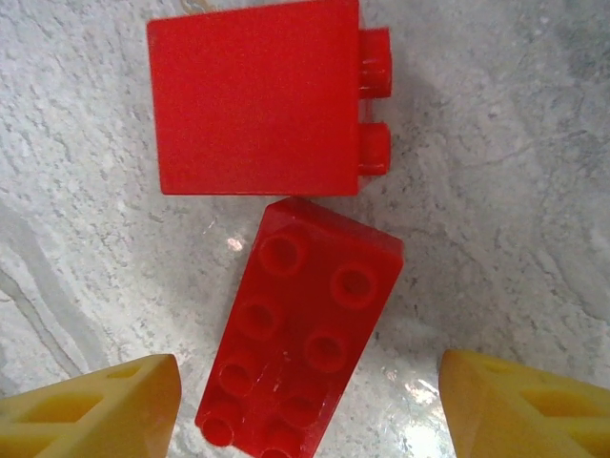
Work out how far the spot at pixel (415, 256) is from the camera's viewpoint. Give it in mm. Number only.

94

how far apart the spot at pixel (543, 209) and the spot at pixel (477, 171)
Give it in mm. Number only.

17

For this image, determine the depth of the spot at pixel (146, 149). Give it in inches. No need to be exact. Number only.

4

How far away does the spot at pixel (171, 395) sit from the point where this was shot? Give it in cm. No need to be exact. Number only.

9

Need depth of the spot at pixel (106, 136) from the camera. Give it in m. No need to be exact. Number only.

0.11

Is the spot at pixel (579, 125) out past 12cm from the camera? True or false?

False.

